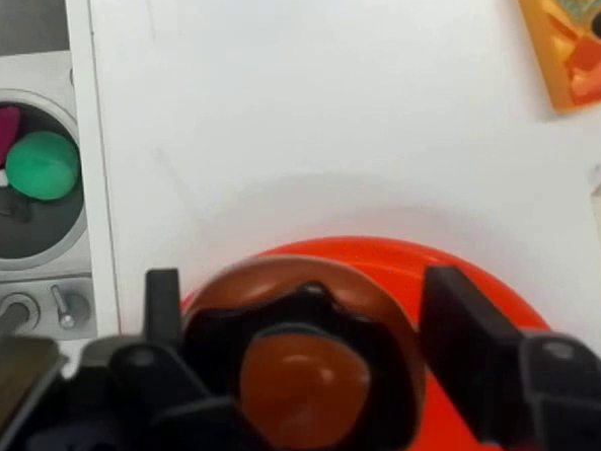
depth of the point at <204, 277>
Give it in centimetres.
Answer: 29.6
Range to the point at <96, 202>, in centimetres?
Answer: 28.5
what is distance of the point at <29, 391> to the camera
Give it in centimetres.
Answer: 10.6
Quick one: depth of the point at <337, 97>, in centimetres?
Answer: 29.6
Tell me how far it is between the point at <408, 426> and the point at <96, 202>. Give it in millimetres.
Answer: 163
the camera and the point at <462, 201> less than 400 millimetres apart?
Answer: Yes
